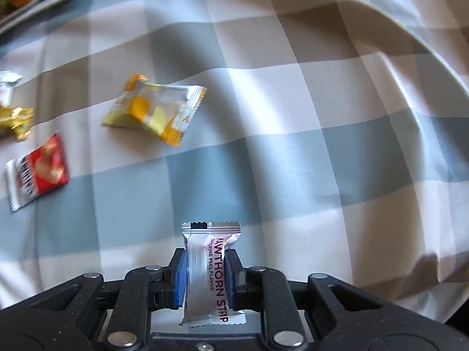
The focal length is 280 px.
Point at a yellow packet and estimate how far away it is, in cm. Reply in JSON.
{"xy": [154, 109], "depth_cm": 21.0}
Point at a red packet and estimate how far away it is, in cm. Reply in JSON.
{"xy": [39, 171], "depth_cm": 21.6}
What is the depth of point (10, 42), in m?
0.272
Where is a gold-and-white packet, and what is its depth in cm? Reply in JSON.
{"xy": [3, 109], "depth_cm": 22.3}
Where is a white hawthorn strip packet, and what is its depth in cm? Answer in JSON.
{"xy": [210, 276], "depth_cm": 13.4}
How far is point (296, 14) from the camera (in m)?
0.231
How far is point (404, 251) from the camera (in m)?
0.163
